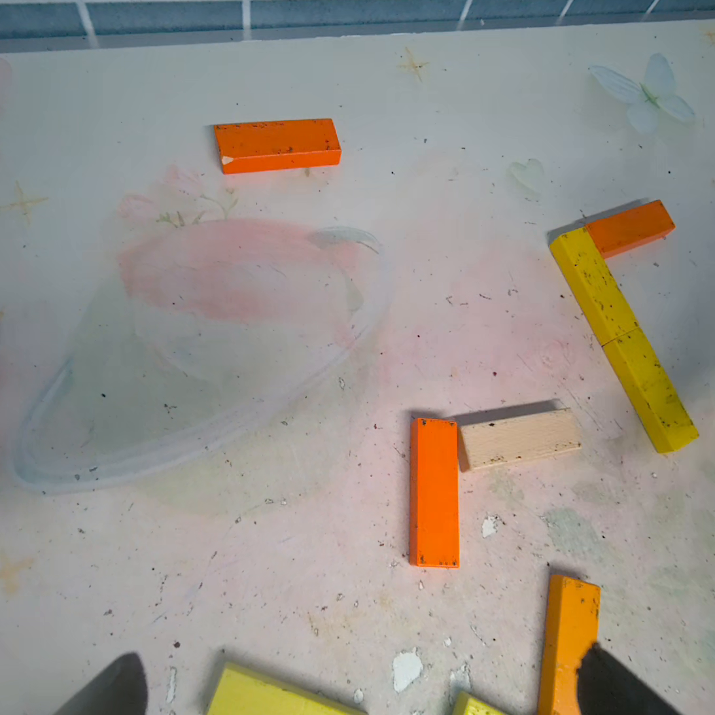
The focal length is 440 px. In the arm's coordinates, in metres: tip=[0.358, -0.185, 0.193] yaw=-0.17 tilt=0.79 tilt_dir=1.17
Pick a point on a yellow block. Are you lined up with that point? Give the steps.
Yellow block: pixel (263, 712)
Spot straight below the gripper: (295, 586)
Error right in the image ≈ -0.015 m
Error up in the image ≈ -0.058 m
Image right, in the arm's axes = (cos(yaw), sin(yaw)) = (cos(-0.17), sin(-0.17)) = (0.986, -0.169)
Image up, in the arm's axes = (-sin(yaw), cos(yaw)) = (0.169, 0.986)
Move = error right · image right + error up · image up = -0.015 · (0.986, -0.169) + (-0.058) · (0.169, 0.986) = (-0.025, -0.055) m
New position = tip + move = (0.358, -0.185) + (-0.025, -0.055) = (0.333, -0.240) m
Distance to move = √((-0.025)² + (-0.055)²) = 0.060 m
Lined up (within 0.02 m)? 0.060 ≥ 0.02, so no
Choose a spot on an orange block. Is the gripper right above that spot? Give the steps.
Orange block: pixel (434, 434)
Spot straight below the gripper: (295, 586)
Error right in the image ≈ 0.086 m
Error up in the image ≈ 0.087 m
Image right, in the arm's axes = (cos(yaw), sin(yaw)) = (cos(-0.17), sin(-0.17)) = (0.986, -0.169)
Image up, in the arm's axes = (-sin(yaw), cos(yaw)) = (0.169, 0.986)
Move = error right · image right + error up · image up = 0.086 · (0.986, -0.169) + 0.087 · (0.169, 0.986) = (0.099, 0.071) m
New position = tip + move = (0.358, -0.185) + (0.099, 0.071) = (0.457, -0.114) m
Distance to move = √(0.099² + 0.071²) = 0.122 m
Lined up (within 0.02 m)? 0.122 ≥ 0.02, so no
